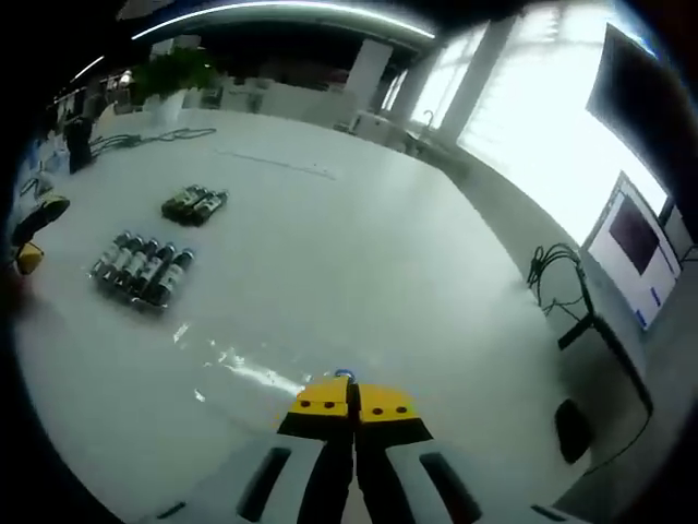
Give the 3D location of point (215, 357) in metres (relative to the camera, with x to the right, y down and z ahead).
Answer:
(-0.107, 0.065, 0.137)

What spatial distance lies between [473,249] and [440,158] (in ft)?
4.833

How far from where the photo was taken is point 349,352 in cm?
18.4

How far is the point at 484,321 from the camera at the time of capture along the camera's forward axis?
0.274m

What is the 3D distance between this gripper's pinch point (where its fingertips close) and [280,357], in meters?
0.079

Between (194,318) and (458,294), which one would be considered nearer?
(194,318)

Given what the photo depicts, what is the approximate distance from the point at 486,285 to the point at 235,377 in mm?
370

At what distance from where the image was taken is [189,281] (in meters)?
0.171

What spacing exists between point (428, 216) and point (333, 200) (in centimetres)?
20.8

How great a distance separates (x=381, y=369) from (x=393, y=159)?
76.5 cm

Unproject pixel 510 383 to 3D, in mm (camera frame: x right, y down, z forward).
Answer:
(177, 135, 206)

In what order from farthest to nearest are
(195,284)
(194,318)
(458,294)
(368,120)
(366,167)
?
(368,120)
(366,167)
(458,294)
(195,284)
(194,318)

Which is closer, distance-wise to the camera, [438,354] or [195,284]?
[195,284]

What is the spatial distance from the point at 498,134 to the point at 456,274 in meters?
1.449

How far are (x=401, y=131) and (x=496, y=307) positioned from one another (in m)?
2.433

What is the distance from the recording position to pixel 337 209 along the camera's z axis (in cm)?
35.3

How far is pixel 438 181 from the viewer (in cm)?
76.7

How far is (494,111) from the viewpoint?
3.935ft

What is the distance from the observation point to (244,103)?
2.822 metres

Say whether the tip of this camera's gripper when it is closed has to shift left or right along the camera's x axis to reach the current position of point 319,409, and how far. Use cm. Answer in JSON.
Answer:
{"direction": "left", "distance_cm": 2.7}

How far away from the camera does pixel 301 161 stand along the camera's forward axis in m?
0.464

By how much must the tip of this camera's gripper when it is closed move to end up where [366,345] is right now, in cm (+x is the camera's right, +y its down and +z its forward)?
(-0.6, 1.1, 6.7)

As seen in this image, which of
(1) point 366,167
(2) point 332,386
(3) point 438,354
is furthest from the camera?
(1) point 366,167

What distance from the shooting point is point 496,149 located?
1.177 metres

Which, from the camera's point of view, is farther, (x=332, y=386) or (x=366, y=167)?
(x=366, y=167)

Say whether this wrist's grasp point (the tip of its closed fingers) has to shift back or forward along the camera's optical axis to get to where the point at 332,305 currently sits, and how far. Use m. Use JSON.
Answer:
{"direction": "forward", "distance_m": 0.087}

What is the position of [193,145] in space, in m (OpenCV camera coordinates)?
(-0.400, -0.295, 0.385)
